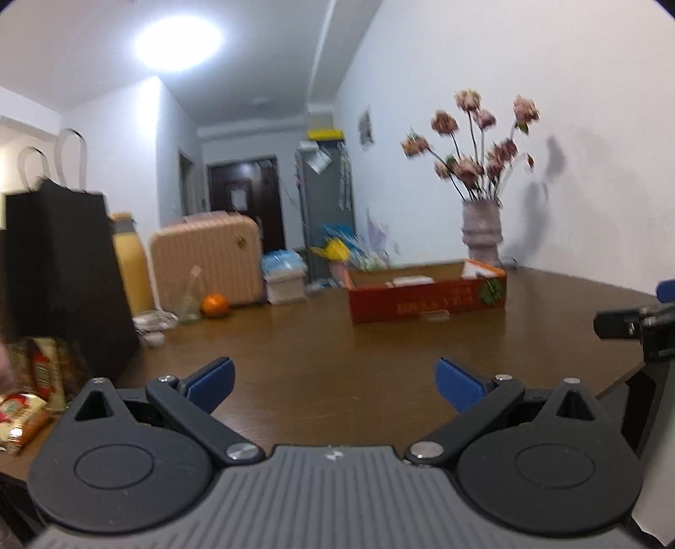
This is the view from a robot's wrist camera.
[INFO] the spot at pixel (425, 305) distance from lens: 0.6 metres
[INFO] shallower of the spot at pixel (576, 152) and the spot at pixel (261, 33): the spot at pixel (576, 152)
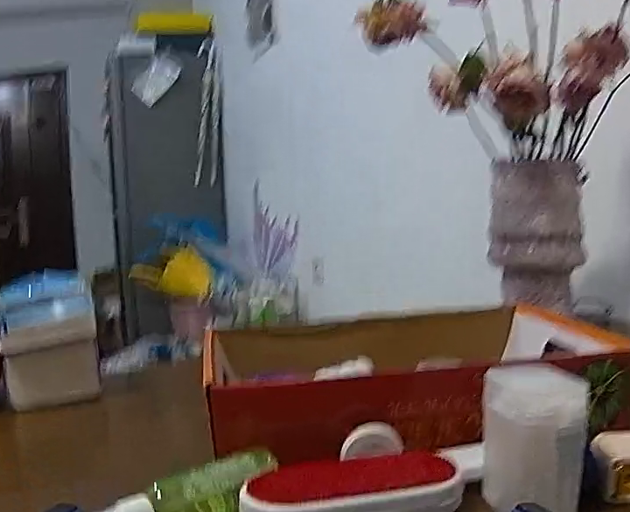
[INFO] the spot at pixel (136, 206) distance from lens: 3.2 metres
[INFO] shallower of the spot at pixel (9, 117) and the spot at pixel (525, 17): the spot at pixel (525, 17)
